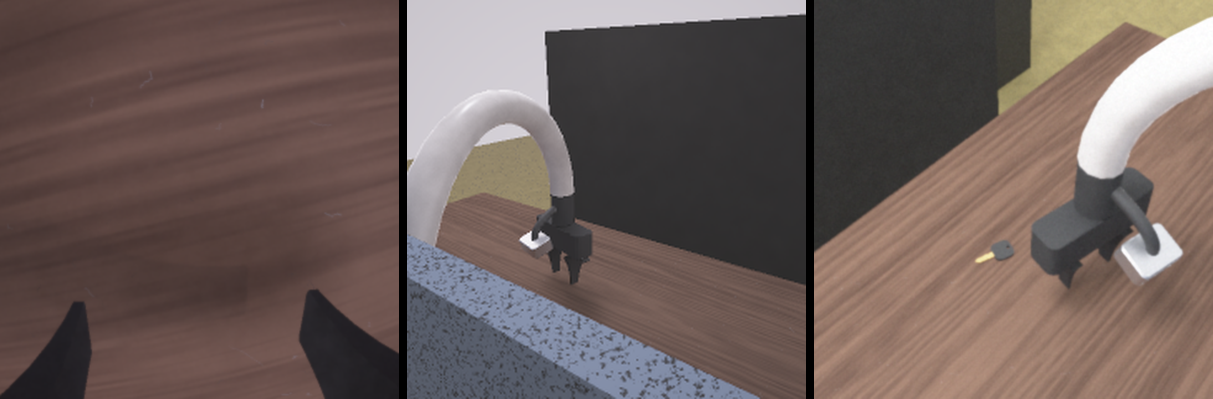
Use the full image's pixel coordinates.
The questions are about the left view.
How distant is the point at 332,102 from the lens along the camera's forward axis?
10.0 centimetres

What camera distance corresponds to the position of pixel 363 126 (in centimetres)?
10.3

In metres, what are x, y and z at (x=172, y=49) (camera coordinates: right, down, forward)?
(-0.006, -0.037, 0.092)

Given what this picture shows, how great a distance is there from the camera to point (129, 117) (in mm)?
96

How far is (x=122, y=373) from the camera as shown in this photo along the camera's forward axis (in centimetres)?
11.9

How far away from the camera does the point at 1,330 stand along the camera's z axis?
0.110m

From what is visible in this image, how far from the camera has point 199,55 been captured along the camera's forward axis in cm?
9.3

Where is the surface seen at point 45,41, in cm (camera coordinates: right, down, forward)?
(-3.8, -4.0, 8.7)

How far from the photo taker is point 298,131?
0.334 ft

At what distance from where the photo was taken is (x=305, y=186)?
0.107 meters

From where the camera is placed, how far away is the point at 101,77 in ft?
0.301
